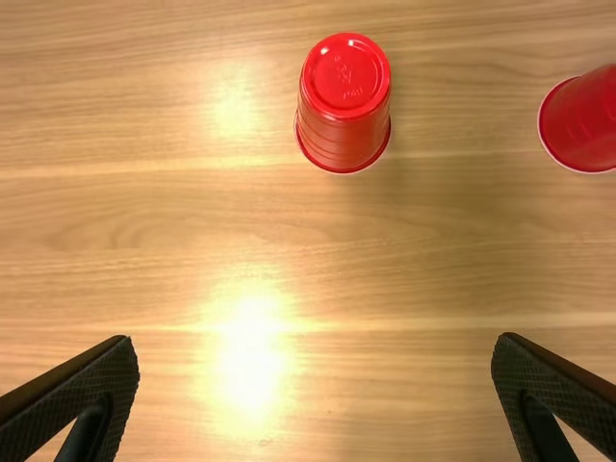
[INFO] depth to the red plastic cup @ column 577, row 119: 32 centimeters
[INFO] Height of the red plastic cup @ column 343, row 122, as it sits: 11 centimeters
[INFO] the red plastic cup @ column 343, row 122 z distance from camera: 26 centimeters
